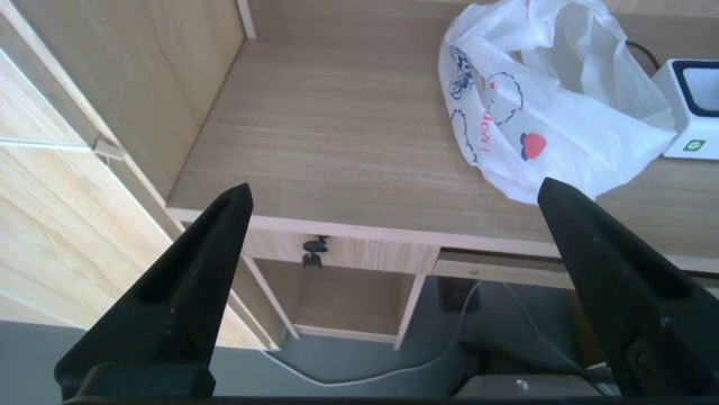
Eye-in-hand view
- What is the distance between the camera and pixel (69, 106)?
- Roughly 284 mm.
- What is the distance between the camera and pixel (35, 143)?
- Roughly 310 mm.
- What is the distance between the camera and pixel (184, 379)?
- Roughly 66 mm.
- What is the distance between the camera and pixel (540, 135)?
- Roughly 352 mm.
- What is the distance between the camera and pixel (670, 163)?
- Roughly 448 mm.
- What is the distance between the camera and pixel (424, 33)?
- Roughly 594 mm.
